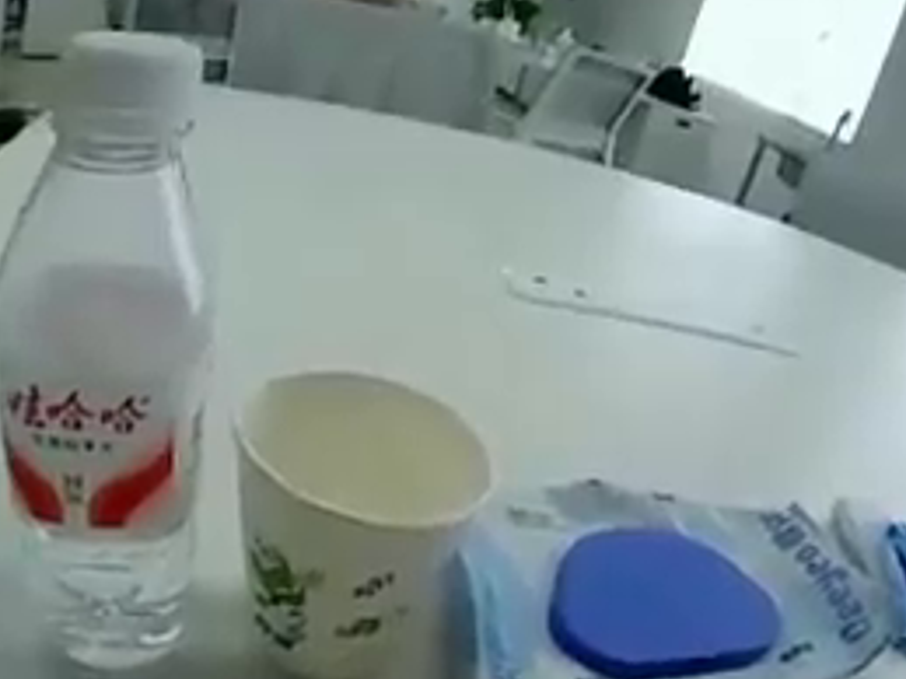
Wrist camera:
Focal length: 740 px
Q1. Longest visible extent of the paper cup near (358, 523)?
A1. Approximately 93 mm

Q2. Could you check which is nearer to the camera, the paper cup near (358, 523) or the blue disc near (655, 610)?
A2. The paper cup

